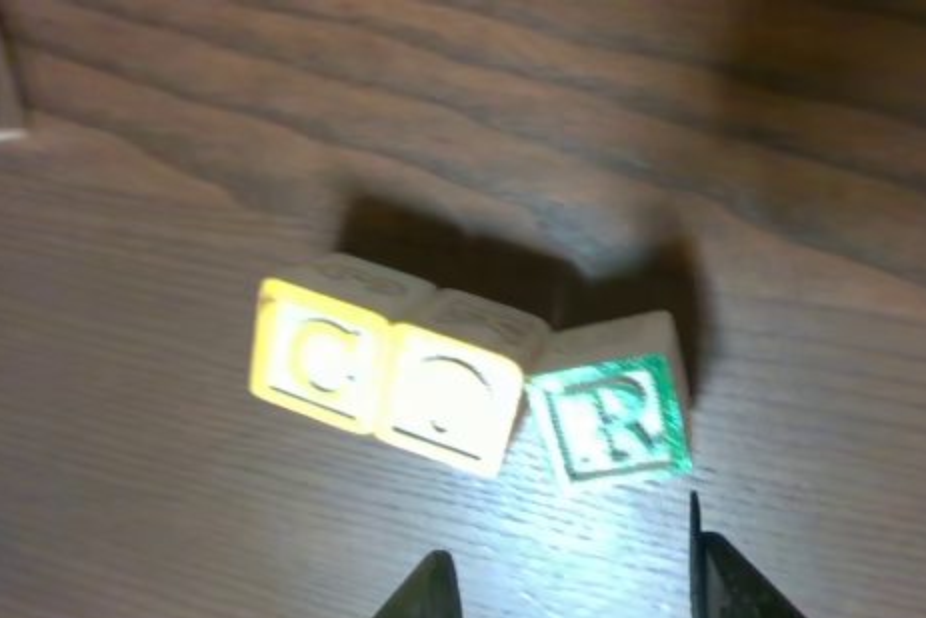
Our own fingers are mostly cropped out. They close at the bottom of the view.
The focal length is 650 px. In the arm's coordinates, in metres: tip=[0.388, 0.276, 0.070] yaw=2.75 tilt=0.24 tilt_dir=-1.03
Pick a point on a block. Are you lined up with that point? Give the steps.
Block: at (331, 303)
Where the gripper would land: (600, 460)
Error right in the image ~ -0.059 m
Error up in the image ~ 0.032 m
Image right, in the arm's axes = (cos(yaw), sin(yaw)) = (cos(2.75), sin(2.75)) = (-0.924, 0.382)
Image up, in the arm's axes = (-sin(yaw), cos(yaw)) = (-0.382, -0.924)
Move = error right * image right + error up * image up = -0.059 * (-0.924, 0.382) + 0.032 * (-0.382, -0.924) = (0.042, -0.052) m
Target = tip + move = (0.388, 0.276) + (0.042, -0.052) = (0.430, 0.224) m
Distance to move = sqrt(0.042**2 + (-0.052)**2) = 0.067 m
Lined up (within 0.02 m)? 0.067 >= 0.02, so no
